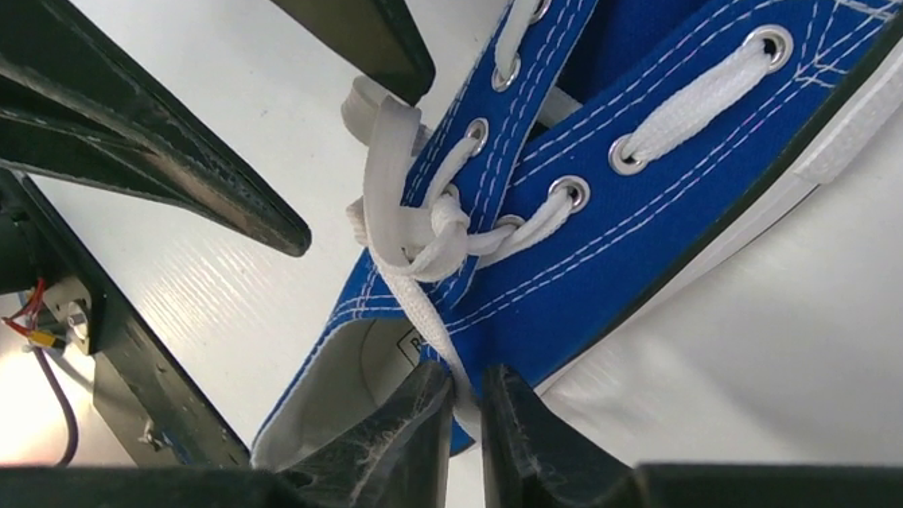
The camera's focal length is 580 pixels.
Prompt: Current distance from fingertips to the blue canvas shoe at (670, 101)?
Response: about 8 cm

